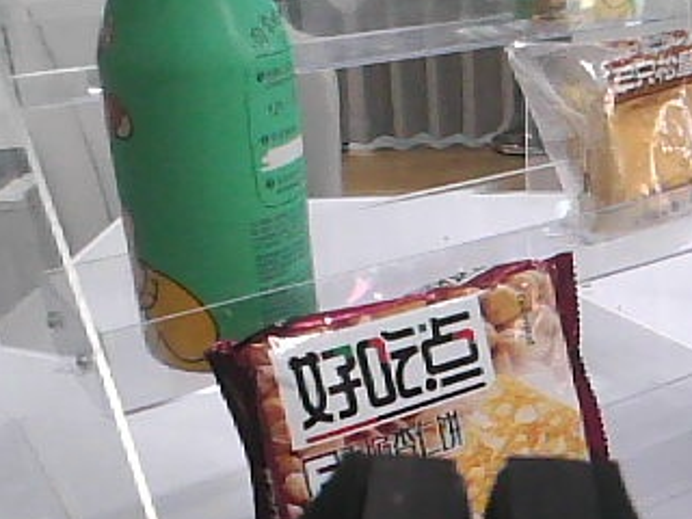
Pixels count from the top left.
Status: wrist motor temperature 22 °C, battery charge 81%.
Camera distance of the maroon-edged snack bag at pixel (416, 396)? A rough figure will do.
36 centimetres
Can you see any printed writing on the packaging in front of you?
Yes, there is.
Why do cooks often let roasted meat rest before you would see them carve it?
Resting helps the meat hold on to its juices when it is cut.
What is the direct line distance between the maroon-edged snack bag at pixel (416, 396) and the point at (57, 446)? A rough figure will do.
27 centimetres
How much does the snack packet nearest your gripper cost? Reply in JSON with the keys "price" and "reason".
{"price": null, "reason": "I can't tell the price from the photo."}
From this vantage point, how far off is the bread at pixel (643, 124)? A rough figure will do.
47 centimetres
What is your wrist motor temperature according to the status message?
My wrist motor temperature is 22 °C.
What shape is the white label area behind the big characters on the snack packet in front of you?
It is roughly rectangular.
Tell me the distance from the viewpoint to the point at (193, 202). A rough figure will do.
37 centimetres
